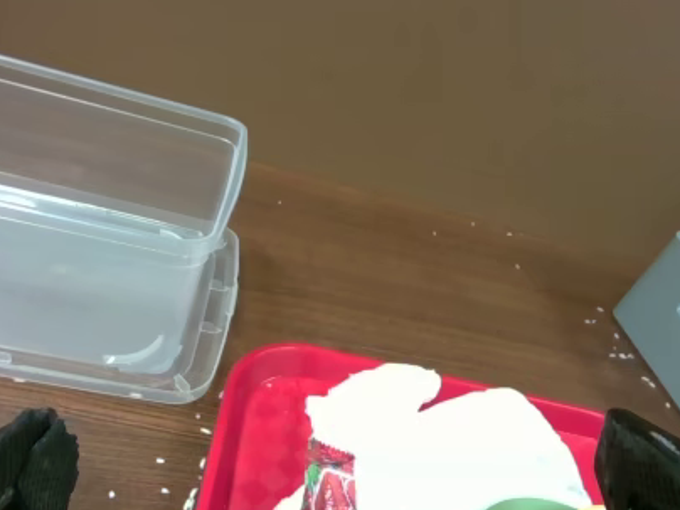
Prompt: Of the two, the red tray @ column 255, row 386 and the point at column 170, row 214, which one is farther back?
Response: The point at column 170, row 214

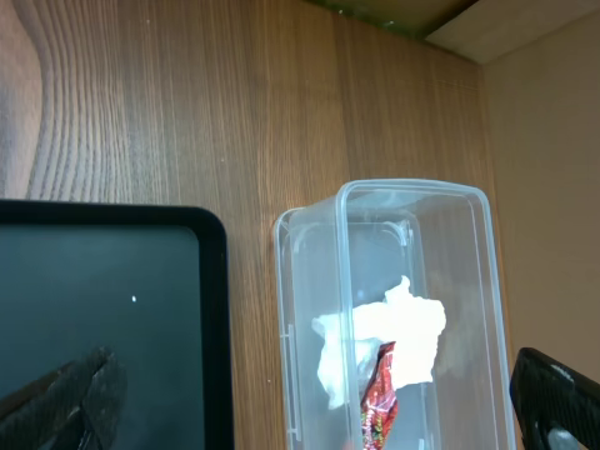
Prompt: Of the two, the point at column 388, row 304 and the point at column 36, row 238, which one is farther back?
Response: The point at column 388, row 304

